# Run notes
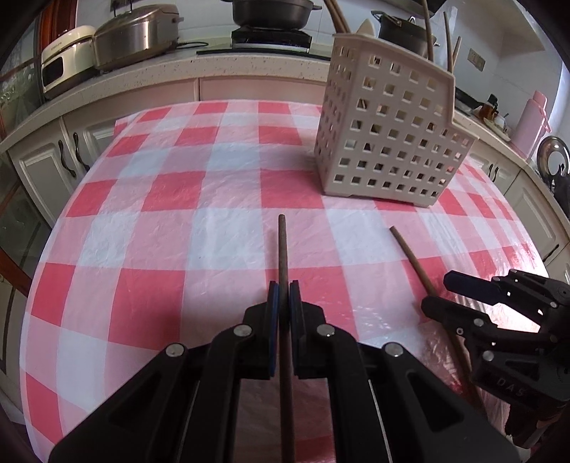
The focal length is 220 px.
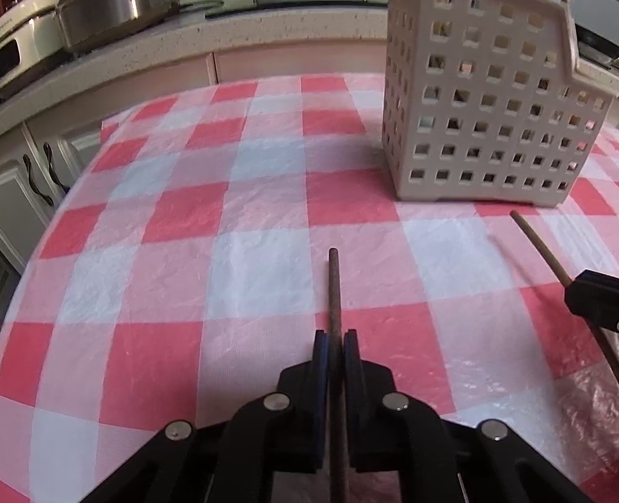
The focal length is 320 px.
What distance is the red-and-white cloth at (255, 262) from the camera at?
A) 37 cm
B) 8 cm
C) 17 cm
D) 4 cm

C)

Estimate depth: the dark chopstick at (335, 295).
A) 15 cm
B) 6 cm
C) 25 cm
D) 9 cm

A)

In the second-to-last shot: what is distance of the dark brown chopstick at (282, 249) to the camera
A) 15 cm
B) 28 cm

A)

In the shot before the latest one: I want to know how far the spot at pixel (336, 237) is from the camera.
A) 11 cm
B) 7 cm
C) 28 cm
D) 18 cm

D)

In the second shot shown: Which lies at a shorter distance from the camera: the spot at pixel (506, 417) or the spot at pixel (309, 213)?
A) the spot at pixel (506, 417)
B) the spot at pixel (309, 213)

A)

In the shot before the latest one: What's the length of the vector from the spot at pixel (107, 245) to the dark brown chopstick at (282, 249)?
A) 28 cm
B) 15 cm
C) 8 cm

B)

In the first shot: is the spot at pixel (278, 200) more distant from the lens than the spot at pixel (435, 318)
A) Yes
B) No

A)

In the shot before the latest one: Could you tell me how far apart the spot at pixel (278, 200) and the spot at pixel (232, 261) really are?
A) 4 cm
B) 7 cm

B)

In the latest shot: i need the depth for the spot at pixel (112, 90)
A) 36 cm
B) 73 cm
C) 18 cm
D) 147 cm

A)

